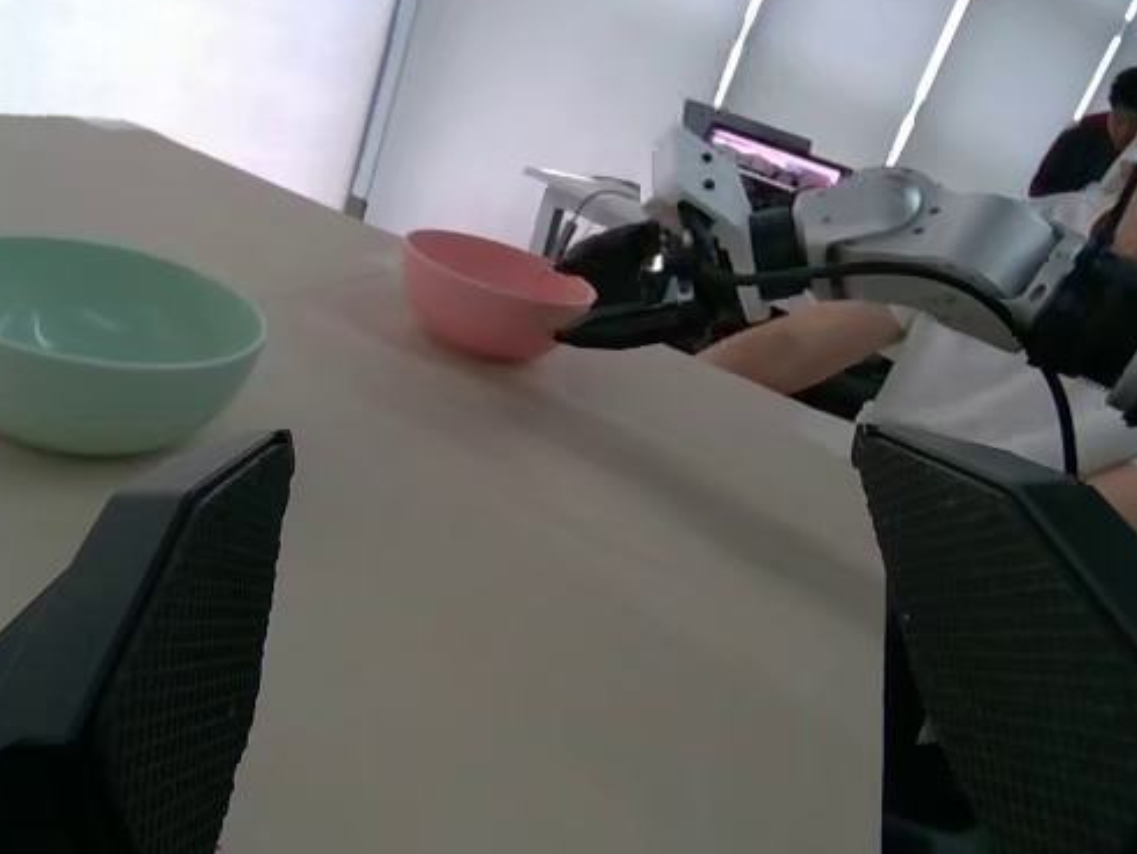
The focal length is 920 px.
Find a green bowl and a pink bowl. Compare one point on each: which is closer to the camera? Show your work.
Green bowl: at (87, 339), depth ≈ 42.9 cm
Pink bowl: at (486, 295), depth ≈ 55.8 cm
Compare the depths: 42.9 < 55.8
Closer to the camera: green bowl
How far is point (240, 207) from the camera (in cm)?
78.4
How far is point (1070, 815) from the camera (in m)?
0.07
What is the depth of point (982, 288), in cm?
41.2
